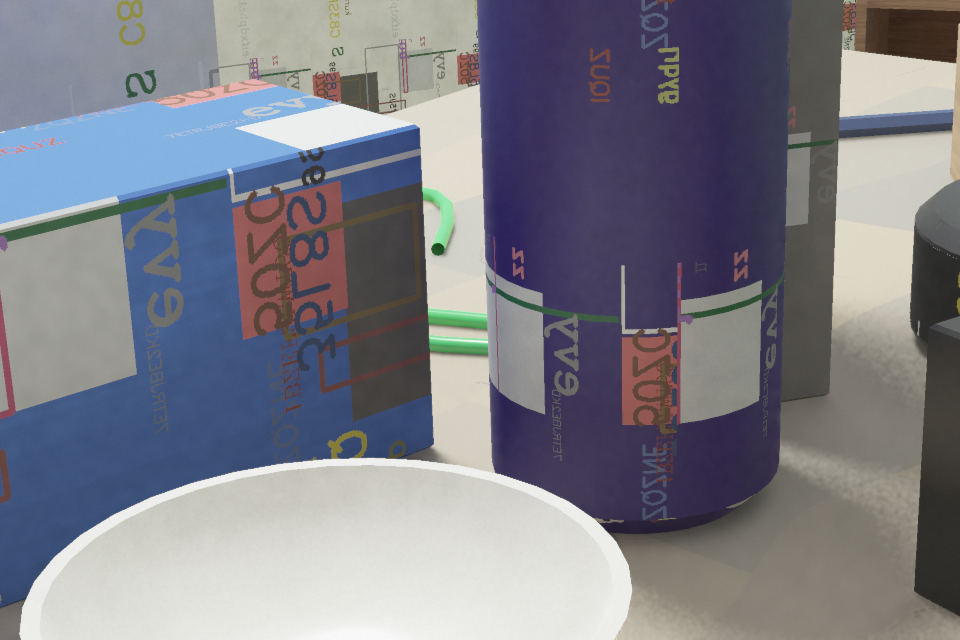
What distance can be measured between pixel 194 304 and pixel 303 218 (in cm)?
2.9

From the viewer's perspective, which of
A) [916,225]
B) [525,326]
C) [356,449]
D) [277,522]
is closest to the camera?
[277,522]

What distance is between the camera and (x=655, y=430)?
364 mm

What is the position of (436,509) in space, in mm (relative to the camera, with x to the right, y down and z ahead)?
(-8, 35, 342)

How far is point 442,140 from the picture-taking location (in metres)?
0.667

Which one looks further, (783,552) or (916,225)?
(916,225)

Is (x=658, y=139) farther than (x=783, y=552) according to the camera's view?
No

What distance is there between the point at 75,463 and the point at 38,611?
0.066 metres

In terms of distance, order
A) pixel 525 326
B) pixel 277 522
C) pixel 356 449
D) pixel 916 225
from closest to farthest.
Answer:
1. pixel 277 522
2. pixel 525 326
3. pixel 356 449
4. pixel 916 225

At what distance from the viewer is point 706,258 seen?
0.354m

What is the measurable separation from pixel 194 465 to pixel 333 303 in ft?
0.146

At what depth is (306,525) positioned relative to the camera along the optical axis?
0.344 meters

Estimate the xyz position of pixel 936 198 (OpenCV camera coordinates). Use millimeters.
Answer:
(114, -30, 467)

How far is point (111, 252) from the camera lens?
0.354 m

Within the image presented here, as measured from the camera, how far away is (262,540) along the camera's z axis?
1.120ft

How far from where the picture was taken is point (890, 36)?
2104 mm

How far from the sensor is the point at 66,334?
352mm

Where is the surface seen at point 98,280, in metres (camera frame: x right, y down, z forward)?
(-0.072, -0.007, 0.353)

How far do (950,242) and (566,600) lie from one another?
17.2 cm

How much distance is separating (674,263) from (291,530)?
8.7 centimetres

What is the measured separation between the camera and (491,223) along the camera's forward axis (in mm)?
372

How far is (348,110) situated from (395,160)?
2.2cm

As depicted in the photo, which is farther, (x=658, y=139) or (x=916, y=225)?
(x=916, y=225)
